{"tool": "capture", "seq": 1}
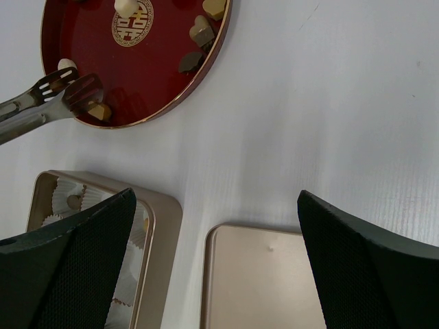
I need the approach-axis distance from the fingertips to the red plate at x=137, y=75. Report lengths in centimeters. 22.8 cm
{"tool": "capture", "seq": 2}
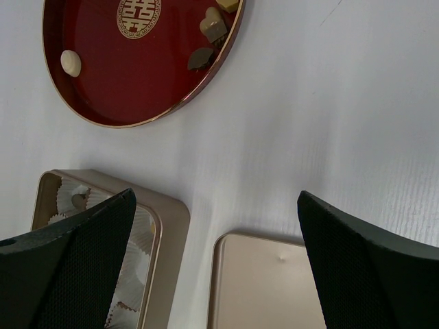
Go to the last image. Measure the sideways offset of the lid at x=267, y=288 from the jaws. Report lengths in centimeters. right 5.0 cm
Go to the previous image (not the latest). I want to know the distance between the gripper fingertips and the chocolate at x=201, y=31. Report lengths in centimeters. 22.4 cm
